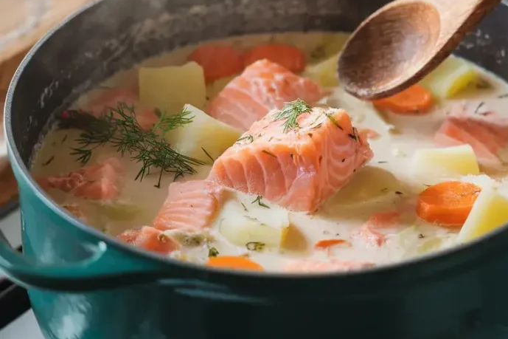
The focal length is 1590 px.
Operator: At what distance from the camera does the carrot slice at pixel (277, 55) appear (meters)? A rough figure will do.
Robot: That's 0.76 m.
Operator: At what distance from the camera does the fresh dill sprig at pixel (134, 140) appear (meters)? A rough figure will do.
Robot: That's 0.70 m.
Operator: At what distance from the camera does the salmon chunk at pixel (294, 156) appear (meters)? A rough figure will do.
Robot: That's 0.64 m.
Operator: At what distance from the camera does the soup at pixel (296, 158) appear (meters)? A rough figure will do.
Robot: That's 0.64 m.
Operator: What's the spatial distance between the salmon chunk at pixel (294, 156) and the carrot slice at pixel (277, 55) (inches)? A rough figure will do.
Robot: My estimate is 5 in.
